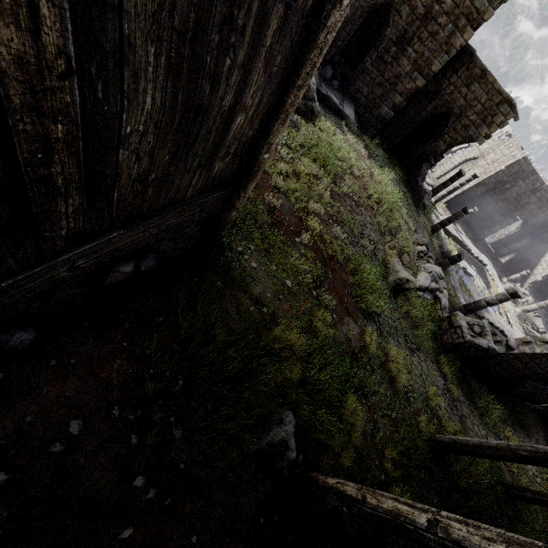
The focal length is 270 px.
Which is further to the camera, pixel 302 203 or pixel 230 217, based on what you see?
pixel 302 203

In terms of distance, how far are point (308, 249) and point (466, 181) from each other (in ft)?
78.8

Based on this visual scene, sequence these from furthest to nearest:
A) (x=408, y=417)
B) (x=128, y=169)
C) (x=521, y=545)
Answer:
1. (x=408, y=417)
2. (x=521, y=545)
3. (x=128, y=169)

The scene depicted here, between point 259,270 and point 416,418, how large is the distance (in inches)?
262

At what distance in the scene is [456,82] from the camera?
50.9 feet

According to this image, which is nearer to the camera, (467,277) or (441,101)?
(441,101)

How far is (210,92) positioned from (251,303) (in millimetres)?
3180

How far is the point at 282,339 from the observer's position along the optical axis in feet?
14.4

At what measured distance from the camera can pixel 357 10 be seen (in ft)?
43.8

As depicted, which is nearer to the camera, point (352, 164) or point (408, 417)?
point (408, 417)

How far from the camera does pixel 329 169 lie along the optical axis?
366 inches

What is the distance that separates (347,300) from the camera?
22.5ft

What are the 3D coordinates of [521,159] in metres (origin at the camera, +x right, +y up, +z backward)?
(21.20, 9.81, -23.52)

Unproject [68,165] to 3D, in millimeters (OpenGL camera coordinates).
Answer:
(-941, 495, -1252)

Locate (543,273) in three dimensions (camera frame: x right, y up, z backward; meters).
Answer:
(26.55, 0.04, -27.02)

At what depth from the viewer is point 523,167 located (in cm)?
2397

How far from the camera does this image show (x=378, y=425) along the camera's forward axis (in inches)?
254

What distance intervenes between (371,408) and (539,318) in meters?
30.1

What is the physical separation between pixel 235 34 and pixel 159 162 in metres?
0.87

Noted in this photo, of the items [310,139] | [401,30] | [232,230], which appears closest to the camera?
[232,230]

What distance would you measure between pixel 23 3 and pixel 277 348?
4348mm

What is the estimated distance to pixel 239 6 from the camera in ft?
4.58

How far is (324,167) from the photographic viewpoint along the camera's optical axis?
972 centimetres
